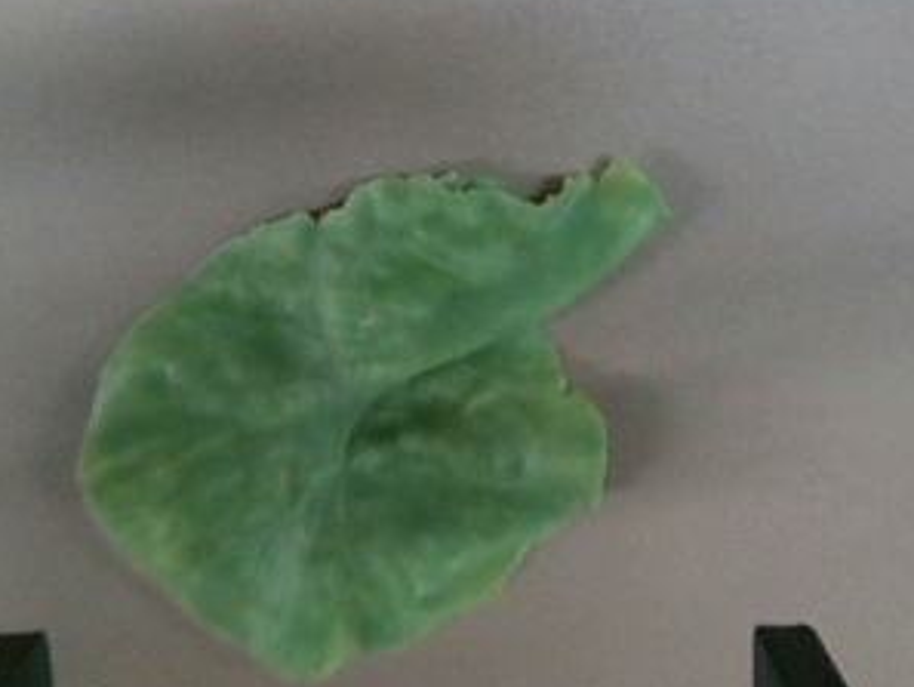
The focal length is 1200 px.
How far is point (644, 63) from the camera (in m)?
0.259
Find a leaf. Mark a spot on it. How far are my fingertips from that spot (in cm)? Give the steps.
Where the fingertips would meet: pixel (406, 645), depth ≈ 16.4 cm
Leaf: pixel (336, 435), depth ≈ 27.4 cm
Ahead = object depth − fingertip depth = 27.4 − 16.4 = 11.0 cm
Right of the fingertips ≈ -2.3 cm
Down from the fingertips ≈ -0.8 cm
Total distance = √(ahead² + right² + down²) = √(11.0² + (-2.3)² + (-0.8)²) = 11.3 cm
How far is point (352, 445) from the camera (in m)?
0.274
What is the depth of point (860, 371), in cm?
27.4
